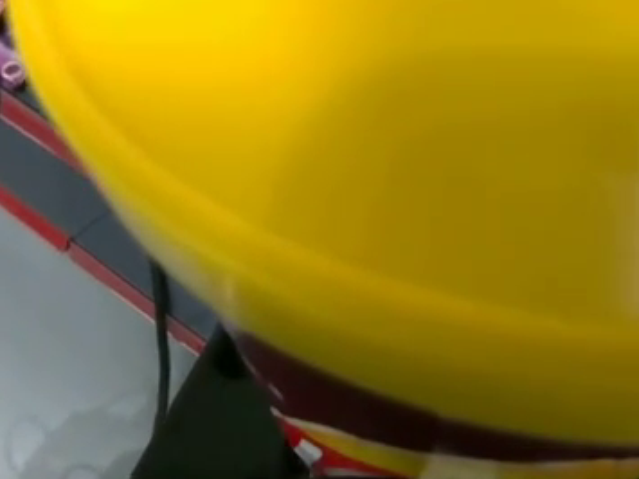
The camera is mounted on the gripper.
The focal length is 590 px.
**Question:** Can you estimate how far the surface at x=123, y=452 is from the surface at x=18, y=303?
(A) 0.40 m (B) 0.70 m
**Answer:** A

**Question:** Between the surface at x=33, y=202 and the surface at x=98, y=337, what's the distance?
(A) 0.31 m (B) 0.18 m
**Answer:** A

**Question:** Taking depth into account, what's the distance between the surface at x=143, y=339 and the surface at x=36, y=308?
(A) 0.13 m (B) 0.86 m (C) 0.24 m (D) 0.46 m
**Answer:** C

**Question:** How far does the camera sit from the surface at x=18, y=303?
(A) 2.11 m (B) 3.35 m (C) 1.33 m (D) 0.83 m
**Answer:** C

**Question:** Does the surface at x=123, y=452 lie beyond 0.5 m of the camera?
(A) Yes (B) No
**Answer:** A

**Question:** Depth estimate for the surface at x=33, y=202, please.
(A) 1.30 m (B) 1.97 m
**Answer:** A

